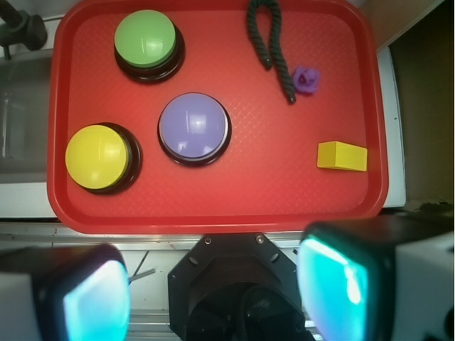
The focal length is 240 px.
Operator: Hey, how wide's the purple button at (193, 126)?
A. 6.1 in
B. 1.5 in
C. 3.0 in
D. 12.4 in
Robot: C.
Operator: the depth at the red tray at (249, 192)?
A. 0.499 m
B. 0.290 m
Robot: B.
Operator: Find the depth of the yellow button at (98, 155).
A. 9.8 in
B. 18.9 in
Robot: A.
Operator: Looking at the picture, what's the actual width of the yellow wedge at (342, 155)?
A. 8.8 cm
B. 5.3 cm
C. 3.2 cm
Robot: C.
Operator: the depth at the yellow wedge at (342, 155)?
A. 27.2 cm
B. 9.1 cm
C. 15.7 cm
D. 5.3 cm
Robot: A.
